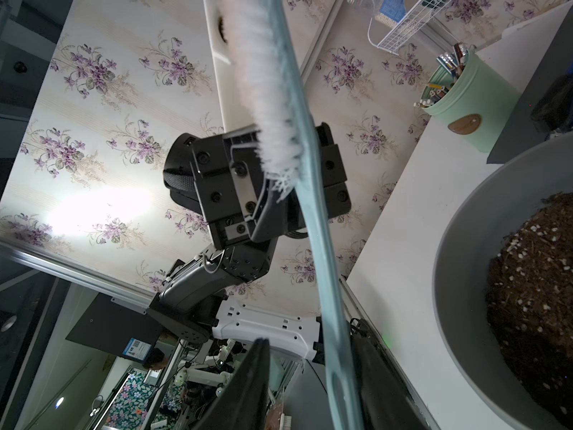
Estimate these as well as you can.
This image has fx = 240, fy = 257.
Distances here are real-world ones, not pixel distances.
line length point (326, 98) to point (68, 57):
67 centimetres.
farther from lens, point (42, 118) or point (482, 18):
Point (42, 118).
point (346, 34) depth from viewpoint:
67 centimetres.
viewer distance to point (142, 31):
65 centimetres.
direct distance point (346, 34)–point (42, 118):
84 centimetres.
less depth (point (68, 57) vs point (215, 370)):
Point (68, 57).
